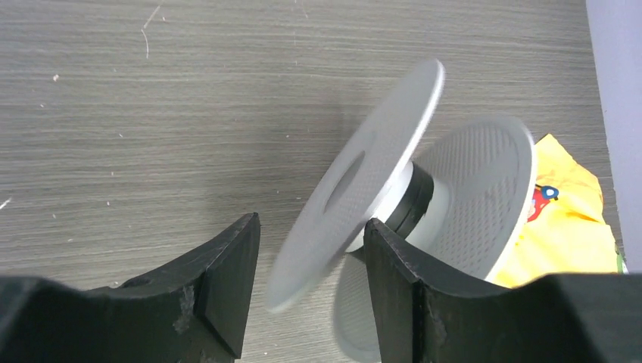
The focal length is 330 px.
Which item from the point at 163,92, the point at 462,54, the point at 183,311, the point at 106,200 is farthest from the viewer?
the point at 462,54

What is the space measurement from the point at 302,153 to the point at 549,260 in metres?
0.28

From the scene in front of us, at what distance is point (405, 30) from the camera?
14.99 inches

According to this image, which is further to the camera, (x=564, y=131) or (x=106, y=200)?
(x=564, y=131)

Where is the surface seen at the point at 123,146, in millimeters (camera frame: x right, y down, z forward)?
(-178, -36, 300)

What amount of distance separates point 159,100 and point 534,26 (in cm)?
47.0

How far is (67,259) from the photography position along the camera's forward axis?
0.28 m

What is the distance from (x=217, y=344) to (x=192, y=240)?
23.1cm

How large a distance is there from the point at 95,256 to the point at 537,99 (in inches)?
20.44

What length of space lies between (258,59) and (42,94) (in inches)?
7.79

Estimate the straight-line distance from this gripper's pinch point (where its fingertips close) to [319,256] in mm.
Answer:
21

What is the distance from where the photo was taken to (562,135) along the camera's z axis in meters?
0.41

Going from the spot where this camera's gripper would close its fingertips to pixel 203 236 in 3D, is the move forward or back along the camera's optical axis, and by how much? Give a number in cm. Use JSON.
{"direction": "forward", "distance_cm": 15.6}

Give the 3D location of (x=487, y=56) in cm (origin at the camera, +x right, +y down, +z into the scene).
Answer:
(21.2, -16.0, 40.2)

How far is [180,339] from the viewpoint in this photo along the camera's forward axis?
0.214ft

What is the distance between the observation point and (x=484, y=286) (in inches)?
2.87

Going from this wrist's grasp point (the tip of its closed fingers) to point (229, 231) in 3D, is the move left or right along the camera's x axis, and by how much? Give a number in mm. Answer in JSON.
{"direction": "left", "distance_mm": 30}

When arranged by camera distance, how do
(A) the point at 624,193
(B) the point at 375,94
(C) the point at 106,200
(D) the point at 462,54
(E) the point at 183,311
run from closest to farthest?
(E) the point at 183,311, (C) the point at 106,200, (B) the point at 375,94, (D) the point at 462,54, (A) the point at 624,193

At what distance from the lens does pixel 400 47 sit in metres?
0.38

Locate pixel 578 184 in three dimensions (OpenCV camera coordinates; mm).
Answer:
(300, -2, 370)

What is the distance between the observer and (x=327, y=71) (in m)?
0.35

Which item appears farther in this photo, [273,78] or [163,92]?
[273,78]

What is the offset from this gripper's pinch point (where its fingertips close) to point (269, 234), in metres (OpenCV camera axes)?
(-0.044, 0.030, 0.170)

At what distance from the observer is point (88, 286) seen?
0.28 m

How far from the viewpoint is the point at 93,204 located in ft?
0.95

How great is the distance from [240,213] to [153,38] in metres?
0.19
